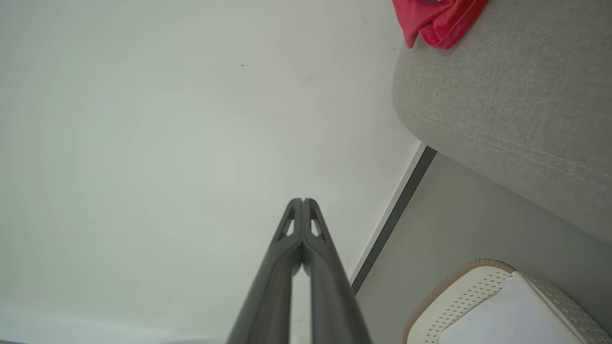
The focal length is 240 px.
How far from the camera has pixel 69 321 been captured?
862mm

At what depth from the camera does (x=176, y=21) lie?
0.504m

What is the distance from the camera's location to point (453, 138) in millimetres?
258

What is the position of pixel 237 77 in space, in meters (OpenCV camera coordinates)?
(-0.158, -0.275, 0.565)

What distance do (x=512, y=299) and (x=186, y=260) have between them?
2.825 feet

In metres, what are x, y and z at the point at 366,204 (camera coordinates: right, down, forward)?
(0.210, 0.045, 0.754)

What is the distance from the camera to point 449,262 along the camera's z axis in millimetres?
575

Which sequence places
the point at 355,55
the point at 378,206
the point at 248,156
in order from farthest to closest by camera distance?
1. the point at 378,206
2. the point at 248,156
3. the point at 355,55

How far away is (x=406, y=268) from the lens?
71.7 centimetres

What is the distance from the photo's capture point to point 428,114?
287 mm

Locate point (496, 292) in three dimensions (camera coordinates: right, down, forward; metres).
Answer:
(0.346, 0.182, 0.396)

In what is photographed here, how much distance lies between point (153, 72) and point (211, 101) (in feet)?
0.460

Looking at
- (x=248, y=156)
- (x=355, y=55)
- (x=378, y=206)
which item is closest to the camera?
(x=355, y=55)

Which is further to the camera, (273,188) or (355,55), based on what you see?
(273,188)

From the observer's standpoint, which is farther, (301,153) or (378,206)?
(378,206)

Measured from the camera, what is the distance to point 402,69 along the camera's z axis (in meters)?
0.343

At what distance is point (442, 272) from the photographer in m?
0.589

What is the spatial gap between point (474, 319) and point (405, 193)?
1.287 feet

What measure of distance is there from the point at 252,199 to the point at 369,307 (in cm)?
58.2

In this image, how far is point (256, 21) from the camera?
519mm

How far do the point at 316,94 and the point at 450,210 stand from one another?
46.9 cm

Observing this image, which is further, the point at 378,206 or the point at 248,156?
the point at 378,206

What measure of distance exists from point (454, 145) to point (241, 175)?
54.2cm
